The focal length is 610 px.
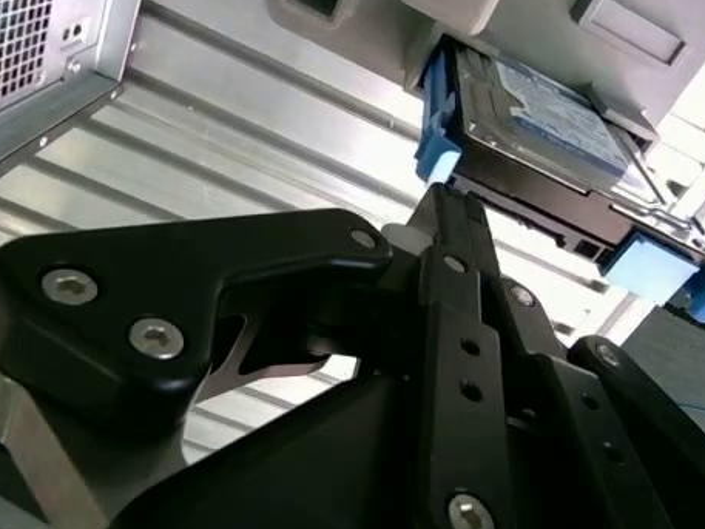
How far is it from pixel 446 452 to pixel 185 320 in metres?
0.037

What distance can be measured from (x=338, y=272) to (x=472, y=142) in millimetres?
98

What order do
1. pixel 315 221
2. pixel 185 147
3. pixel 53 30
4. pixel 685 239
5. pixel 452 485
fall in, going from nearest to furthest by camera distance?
pixel 452 485 → pixel 315 221 → pixel 685 239 → pixel 53 30 → pixel 185 147

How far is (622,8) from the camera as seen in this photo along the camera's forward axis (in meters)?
0.287

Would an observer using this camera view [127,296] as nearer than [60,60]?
Yes

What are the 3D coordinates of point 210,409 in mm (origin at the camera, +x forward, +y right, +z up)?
(485, -109, -113)

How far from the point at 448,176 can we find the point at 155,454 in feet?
0.467

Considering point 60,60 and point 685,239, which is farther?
point 60,60

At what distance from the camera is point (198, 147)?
371mm

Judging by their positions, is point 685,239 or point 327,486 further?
point 685,239

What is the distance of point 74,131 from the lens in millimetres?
374

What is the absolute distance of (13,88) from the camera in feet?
0.888

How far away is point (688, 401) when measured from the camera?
146.9cm

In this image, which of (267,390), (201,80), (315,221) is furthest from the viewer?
(267,390)

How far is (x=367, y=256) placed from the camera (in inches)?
4.30

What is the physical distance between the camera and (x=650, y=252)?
19.6 centimetres

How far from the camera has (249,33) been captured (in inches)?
13.03

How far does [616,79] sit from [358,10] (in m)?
0.140

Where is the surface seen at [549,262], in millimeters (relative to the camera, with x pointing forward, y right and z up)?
(386, 128, 1)

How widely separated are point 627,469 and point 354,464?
1.46 inches

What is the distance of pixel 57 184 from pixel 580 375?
37.7 cm

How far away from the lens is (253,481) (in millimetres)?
67

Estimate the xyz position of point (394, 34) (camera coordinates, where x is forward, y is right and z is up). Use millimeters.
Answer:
(317, 22, 120)
